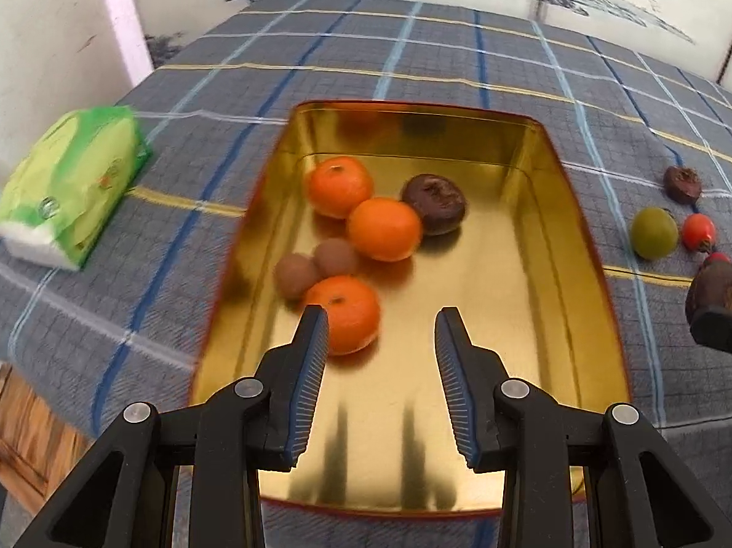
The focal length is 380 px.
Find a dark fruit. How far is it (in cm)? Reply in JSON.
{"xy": [433, 205], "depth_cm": 22.5}
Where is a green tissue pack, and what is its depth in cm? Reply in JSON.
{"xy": [77, 183], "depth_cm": 20.3}
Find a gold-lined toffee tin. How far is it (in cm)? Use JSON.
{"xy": [566, 183], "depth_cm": 20.7}
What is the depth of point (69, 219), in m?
0.196
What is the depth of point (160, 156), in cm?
29.1
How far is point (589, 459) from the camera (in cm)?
6.2
